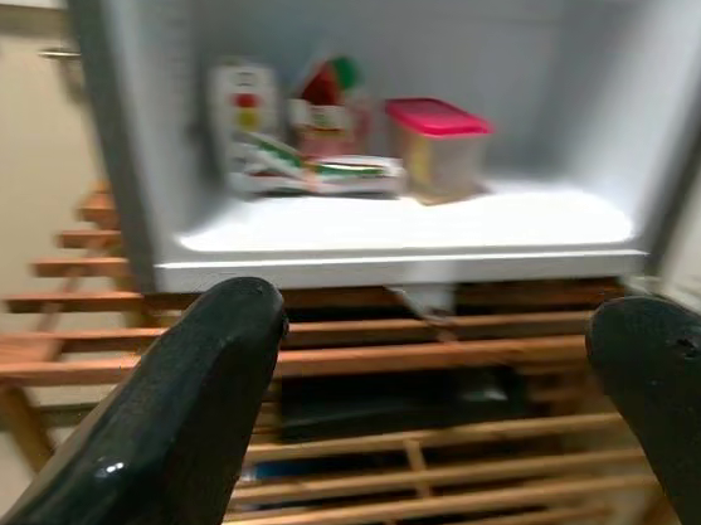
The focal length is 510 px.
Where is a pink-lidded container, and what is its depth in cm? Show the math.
Location: (438, 142)
Edge pixels: (399, 152), (484, 148)
Size in the image = √((484 - 399)² + (152 - 148)²) = 85 px
Physical size ≈ 7.2 cm
Depth = focal length · physical size / size in the image = 510 · 7.2 / 85 = 43.2 cm
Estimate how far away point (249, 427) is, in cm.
8.5
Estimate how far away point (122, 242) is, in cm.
33.2
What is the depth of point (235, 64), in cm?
37.9
